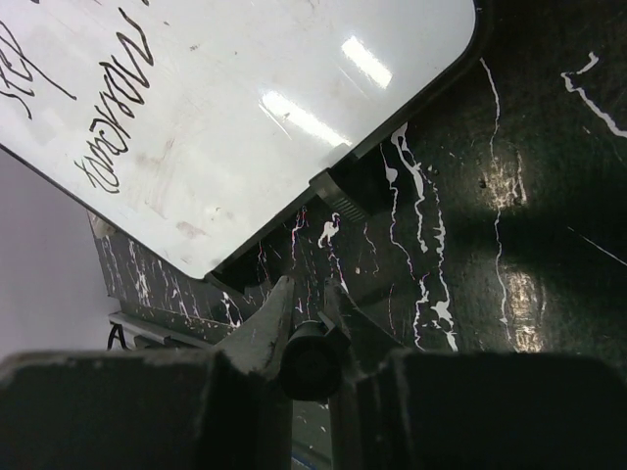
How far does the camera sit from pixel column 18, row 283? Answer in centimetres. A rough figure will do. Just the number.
68
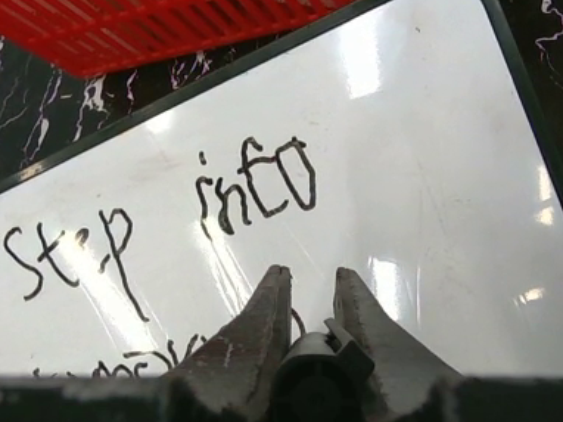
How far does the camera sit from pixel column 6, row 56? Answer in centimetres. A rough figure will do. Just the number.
58
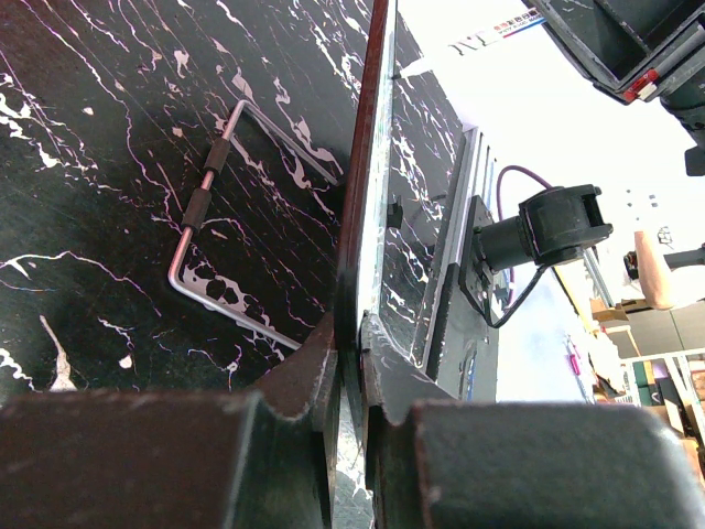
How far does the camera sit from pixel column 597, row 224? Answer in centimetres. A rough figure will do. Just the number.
48
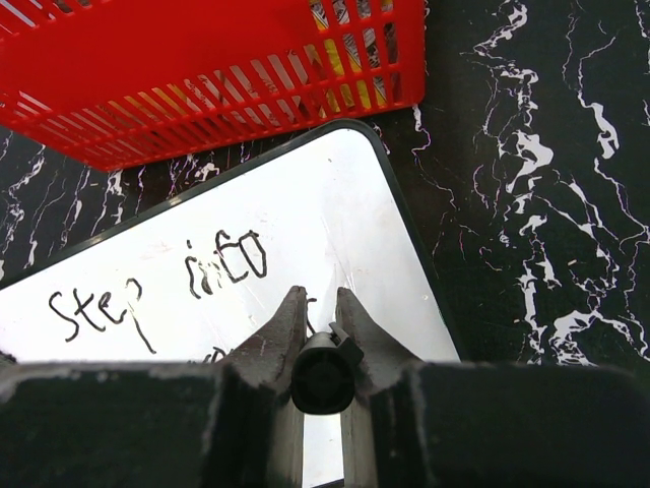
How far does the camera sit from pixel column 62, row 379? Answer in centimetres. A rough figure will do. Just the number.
3
